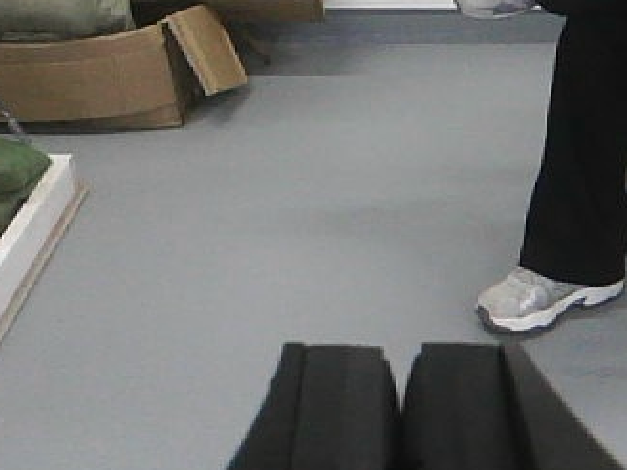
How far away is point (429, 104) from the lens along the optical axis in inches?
92.84

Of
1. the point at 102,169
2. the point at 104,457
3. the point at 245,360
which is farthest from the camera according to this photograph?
the point at 102,169

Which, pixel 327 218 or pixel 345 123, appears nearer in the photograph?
pixel 327 218

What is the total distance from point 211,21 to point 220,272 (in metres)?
0.849

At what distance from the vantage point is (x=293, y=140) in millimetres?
2214

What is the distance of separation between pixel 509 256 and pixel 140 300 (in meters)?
0.669

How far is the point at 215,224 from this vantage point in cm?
190.8

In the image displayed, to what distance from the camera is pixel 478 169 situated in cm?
205.5

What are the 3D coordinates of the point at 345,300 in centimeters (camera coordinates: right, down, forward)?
(5.5, 11.5, 166.9)

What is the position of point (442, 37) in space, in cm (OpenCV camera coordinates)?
(37.2, -57.3, 269.5)

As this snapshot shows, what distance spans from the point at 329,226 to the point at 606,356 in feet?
2.018

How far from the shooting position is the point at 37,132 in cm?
229.8

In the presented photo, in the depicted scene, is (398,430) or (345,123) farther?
(345,123)

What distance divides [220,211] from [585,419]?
0.874 metres

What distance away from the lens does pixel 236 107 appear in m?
2.384

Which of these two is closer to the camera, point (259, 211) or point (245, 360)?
point (245, 360)

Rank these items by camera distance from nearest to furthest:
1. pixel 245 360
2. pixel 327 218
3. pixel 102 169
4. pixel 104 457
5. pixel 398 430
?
pixel 398 430 < pixel 104 457 < pixel 245 360 < pixel 327 218 < pixel 102 169

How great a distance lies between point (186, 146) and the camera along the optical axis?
7.249 feet

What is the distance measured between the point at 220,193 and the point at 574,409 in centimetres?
90.9

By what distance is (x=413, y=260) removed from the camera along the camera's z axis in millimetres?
1760

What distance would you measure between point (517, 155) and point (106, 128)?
3.178 ft

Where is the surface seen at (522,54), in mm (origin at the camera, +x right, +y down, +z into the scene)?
(591, -511, 2621)

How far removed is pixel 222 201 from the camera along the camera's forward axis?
6.522 feet
